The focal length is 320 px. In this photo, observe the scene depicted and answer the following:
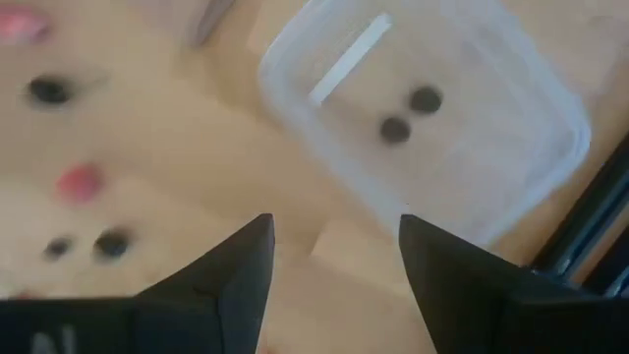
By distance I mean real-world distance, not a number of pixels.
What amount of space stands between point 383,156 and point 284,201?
0.302ft

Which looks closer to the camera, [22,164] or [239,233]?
[239,233]

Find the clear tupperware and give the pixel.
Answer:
(431, 124)

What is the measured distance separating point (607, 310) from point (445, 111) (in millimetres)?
236

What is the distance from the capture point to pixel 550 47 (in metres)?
0.243

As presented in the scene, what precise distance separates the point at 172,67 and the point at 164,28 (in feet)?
0.096

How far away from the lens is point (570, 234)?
0.896 ft

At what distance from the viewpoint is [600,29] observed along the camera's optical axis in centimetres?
23.9

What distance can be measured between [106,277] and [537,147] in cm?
40.1

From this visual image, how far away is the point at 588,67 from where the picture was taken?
9.67 inches

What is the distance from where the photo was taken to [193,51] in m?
0.250

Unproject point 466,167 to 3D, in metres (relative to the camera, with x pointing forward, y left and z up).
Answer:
(0.267, -0.126, 0.008)

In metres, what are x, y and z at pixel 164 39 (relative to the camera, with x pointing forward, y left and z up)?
(0.248, 0.117, 0.107)

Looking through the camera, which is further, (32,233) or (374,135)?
(32,233)

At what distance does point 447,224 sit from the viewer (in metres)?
0.279

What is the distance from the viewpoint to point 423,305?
90mm

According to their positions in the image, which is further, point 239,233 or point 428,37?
point 428,37

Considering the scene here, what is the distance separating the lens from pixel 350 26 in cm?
24.2
